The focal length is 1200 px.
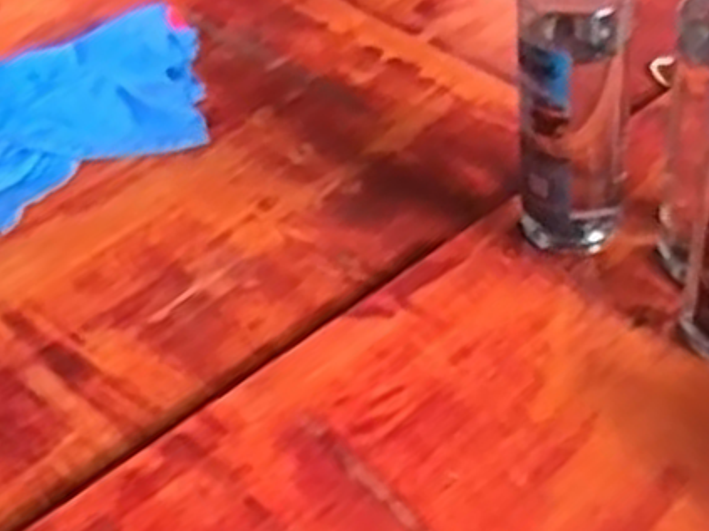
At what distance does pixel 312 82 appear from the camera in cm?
79.6

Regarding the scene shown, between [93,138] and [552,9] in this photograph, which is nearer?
[552,9]

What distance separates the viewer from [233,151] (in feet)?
2.448

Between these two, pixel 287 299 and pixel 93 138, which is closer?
pixel 287 299

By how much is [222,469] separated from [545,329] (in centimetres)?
17.1

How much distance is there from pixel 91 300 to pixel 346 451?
19.2 centimetres

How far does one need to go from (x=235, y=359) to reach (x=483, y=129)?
0.774 feet

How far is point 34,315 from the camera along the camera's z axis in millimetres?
653

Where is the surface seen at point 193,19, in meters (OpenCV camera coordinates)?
(-0.117, -0.178, 0.860)

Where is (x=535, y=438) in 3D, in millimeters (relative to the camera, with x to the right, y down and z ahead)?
(81, 77, 540)

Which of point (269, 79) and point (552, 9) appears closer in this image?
point (552, 9)

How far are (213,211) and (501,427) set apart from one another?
9.49 inches

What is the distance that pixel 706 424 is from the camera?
21.27 inches

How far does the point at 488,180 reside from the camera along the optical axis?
2.340 feet

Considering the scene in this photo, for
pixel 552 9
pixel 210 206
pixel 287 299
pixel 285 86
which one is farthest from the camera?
pixel 285 86

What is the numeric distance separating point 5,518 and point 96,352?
108mm

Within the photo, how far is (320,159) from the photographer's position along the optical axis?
2.396 ft

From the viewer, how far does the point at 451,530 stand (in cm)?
50.8

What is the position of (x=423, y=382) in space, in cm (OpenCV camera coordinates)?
(3.3, 5.5, 56.9)

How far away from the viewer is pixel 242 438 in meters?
0.554

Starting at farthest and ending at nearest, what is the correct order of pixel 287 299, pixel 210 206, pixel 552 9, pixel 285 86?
pixel 285 86, pixel 210 206, pixel 287 299, pixel 552 9

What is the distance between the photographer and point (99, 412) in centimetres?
59.6

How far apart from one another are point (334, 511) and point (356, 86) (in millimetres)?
355
